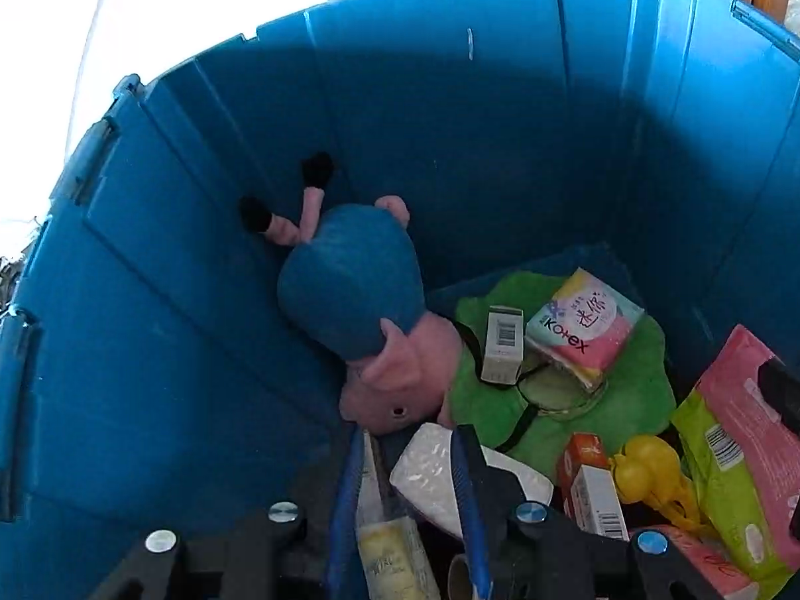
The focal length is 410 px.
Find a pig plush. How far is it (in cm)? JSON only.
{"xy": [350, 286], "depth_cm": 24.7}
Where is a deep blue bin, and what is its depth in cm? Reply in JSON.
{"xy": [645, 130], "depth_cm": 26.2}
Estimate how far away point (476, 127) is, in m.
0.248
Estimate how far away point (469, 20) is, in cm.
18.7
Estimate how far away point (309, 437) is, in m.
0.243
